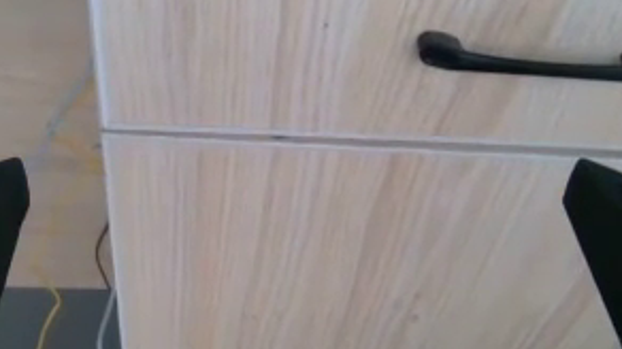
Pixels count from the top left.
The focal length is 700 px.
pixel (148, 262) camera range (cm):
45.9
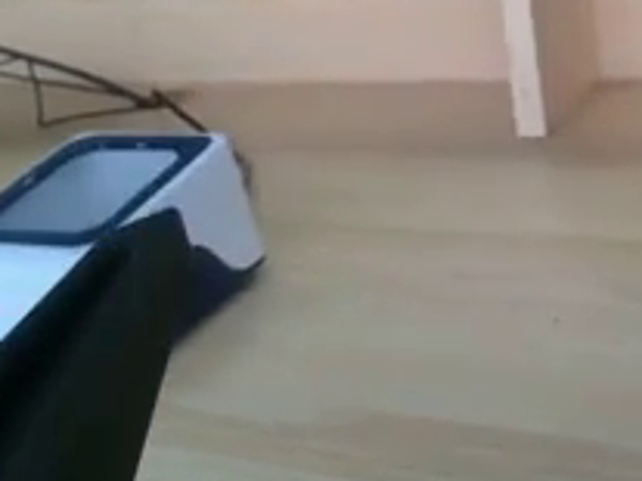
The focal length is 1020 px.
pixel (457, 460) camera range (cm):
32.3
